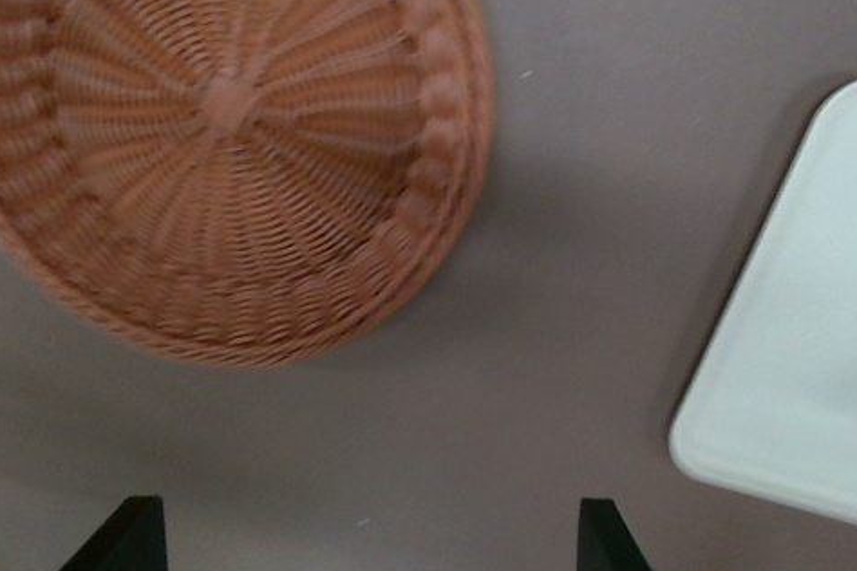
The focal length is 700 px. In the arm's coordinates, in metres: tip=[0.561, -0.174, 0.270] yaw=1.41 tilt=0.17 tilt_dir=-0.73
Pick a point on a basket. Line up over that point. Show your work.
Basket: at (217, 93)
Where the gripper would land: (443, 250)
Offset right in the picture ≈ -0.130 m
Offset up in the picture ≈ 0.082 m
Picture right, in the arm's axes = (cos(yaw), sin(yaw)) = (cos(1.41), sin(1.41)) = (0.160, 0.987)
Picture up, in the arm's axes = (-sin(yaw), cos(yaw)) = (-0.987, 0.160)
Move = offset right × picture right + offset up × picture up = -0.130 × (0.160, 0.987) + 0.082 × (-0.987, 0.160) = (-0.102, -0.115) m
Target = tip + move = (0.561, -0.174) + (-0.102, -0.115) = (0.459, -0.289) m
Distance to move = √((-0.102)² + (-0.115)²) = 0.154 m
Lined up already (within 0.02 m)? 0.154 ≥ 0.02, so no
